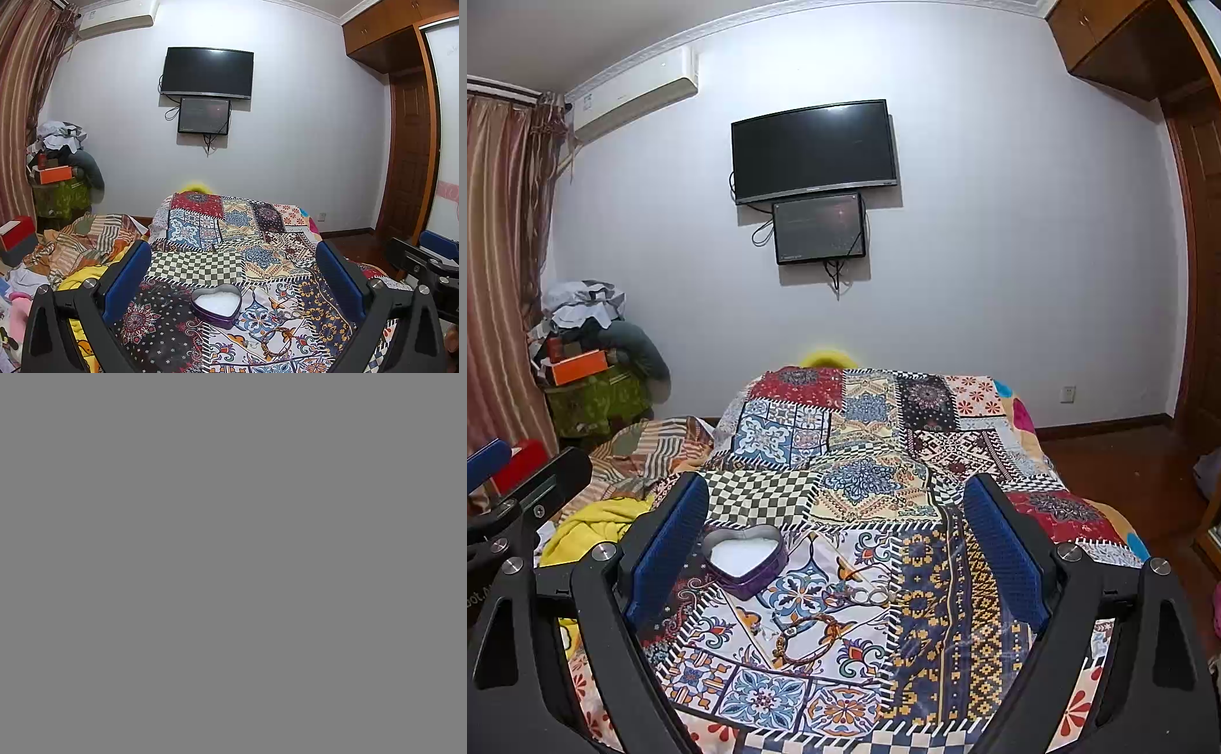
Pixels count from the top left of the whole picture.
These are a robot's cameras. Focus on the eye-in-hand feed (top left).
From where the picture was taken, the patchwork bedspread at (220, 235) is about 29.6 inches away.
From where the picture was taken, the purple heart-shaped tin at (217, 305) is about 12.8 inches away.
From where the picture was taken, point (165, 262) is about 17.2 inches away.
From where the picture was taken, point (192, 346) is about 9.0 inches away.
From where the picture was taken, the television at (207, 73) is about 54.2 inches away.
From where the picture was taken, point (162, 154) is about 60.8 inches away.
